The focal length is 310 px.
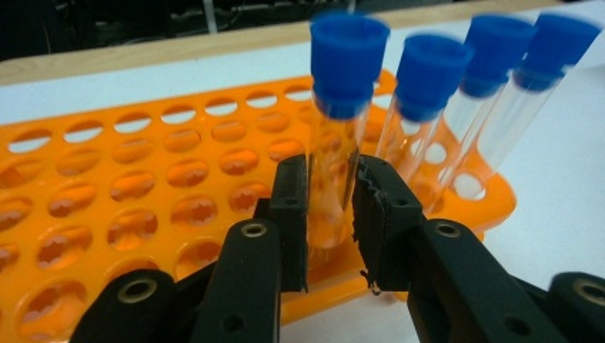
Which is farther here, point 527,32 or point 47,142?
point 47,142

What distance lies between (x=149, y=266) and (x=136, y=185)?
0.04 m

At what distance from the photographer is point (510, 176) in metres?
0.21

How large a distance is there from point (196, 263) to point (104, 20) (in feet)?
6.54

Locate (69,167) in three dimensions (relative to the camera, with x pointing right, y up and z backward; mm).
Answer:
(-105, 2, -138)

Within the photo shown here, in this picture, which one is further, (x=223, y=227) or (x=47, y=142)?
(x=47, y=142)

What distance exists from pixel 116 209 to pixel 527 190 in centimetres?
23.1

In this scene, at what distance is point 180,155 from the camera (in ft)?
0.47

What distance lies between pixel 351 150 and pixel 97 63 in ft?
1.15

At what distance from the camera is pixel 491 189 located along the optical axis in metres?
0.13

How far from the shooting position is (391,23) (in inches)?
16.70

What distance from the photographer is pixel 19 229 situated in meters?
0.11

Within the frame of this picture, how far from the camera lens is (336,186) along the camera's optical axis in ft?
0.27

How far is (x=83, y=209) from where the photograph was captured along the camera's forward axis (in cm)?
12.3

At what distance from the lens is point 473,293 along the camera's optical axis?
51 mm

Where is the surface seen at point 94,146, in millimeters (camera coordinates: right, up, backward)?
(-97, 12, -144)

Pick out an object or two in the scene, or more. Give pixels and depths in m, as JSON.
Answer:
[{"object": "blue screw cap", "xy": [348, 62], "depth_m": 0.054}]

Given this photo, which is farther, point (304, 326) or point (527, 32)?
point (304, 326)
